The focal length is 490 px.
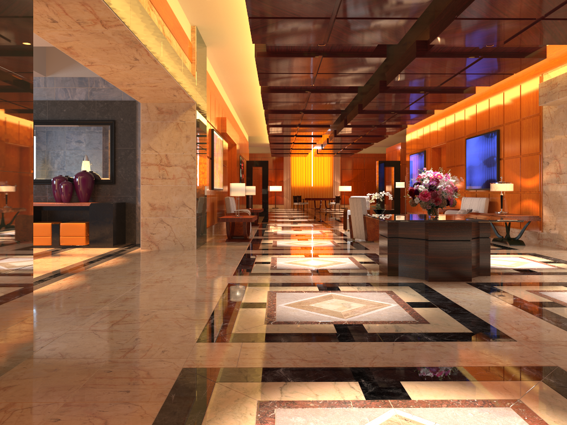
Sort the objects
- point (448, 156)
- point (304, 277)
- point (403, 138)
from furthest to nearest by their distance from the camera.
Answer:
point (403, 138)
point (448, 156)
point (304, 277)

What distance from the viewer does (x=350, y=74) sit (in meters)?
9.19

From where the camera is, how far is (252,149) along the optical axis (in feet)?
110

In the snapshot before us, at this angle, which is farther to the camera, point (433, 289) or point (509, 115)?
point (509, 115)

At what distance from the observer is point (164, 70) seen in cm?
668

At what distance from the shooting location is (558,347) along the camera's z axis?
3.38m

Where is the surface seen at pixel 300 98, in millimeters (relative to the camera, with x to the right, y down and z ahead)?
(409, -2221, 11507)

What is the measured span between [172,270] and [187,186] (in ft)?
8.91

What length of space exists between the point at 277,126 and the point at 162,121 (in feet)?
25.8

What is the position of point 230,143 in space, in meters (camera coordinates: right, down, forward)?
(-1.77, -1.67, 16.38)

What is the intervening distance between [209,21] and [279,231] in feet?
20.5

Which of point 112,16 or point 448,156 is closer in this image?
point 112,16

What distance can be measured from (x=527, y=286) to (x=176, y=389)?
4.44 metres

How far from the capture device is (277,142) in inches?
852

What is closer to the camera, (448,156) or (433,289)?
(433,289)

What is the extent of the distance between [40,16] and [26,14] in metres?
1.74

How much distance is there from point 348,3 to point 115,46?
8.99 feet

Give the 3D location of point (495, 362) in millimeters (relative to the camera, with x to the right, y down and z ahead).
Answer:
(1329, 1063, 3070)

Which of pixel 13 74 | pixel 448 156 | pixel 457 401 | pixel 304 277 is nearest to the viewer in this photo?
pixel 457 401

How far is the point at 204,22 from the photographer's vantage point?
8967 mm

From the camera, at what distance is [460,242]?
586 centimetres

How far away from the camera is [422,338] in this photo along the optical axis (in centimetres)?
358

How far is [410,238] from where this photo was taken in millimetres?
6148
